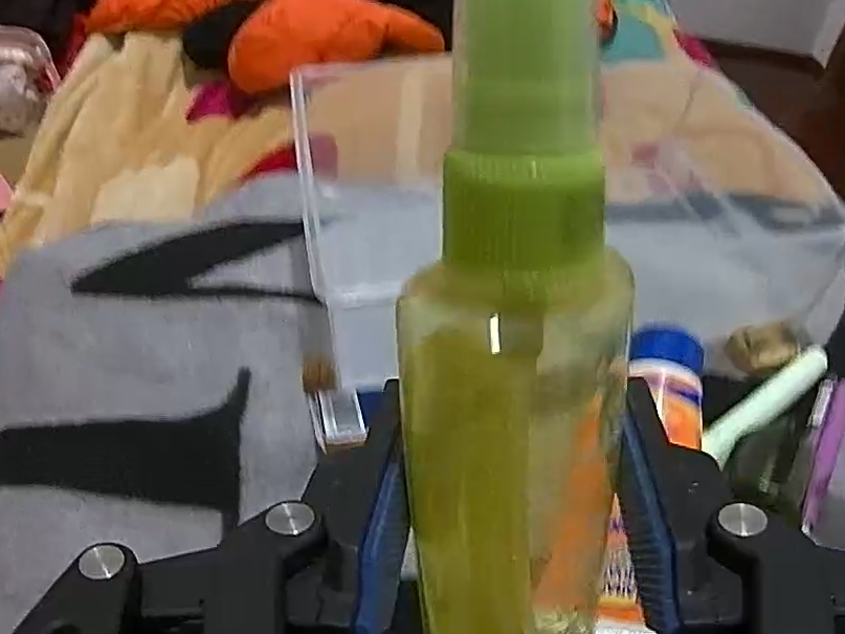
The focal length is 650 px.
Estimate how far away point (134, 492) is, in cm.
19.5
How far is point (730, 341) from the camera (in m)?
0.316
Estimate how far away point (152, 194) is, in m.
0.498
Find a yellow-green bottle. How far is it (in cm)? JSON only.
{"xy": [515, 331], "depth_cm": 8.0}
